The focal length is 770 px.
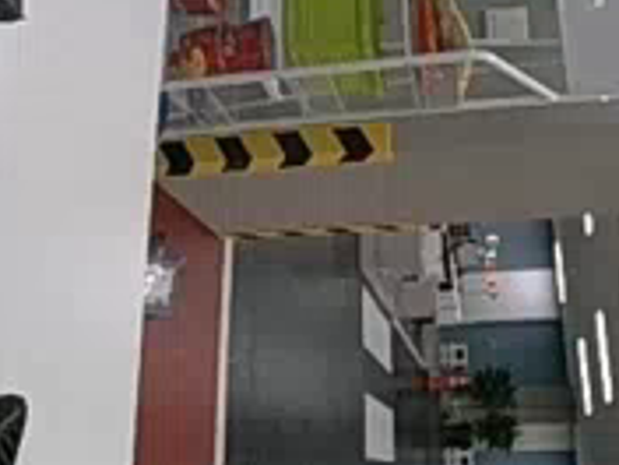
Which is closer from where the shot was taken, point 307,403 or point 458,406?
point 307,403

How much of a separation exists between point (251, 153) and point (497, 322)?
33.168 ft

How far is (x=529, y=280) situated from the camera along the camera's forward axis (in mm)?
11860

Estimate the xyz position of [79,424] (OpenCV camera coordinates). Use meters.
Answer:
(-0.132, 0.109, 0.442)

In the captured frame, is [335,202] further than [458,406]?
No

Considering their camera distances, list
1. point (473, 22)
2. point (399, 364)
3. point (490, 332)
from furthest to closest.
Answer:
point (490, 332)
point (399, 364)
point (473, 22)

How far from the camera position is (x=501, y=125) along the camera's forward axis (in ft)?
7.332

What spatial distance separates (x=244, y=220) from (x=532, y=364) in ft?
31.442

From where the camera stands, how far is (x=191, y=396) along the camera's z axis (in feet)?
9.188

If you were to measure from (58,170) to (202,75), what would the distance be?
1350mm

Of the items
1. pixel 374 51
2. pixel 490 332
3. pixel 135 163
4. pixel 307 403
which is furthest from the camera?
pixel 490 332

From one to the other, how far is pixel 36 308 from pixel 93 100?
0.466 ft

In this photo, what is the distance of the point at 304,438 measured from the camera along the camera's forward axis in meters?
4.346

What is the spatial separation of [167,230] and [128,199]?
86.00 inches

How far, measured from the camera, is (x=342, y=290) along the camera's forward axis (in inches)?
229.21

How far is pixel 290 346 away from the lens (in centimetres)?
418.9

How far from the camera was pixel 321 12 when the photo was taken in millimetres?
1648

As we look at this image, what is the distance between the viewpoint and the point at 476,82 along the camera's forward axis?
222.4cm

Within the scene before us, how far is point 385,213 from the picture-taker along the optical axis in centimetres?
284.8

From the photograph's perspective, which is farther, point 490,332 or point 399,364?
point 490,332

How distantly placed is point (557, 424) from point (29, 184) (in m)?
11.674

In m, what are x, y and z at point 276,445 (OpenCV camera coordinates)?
(-0.164, 1.043, 3.795)

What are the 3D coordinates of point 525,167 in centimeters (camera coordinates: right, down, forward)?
(69.1, -20.9, 242.4)
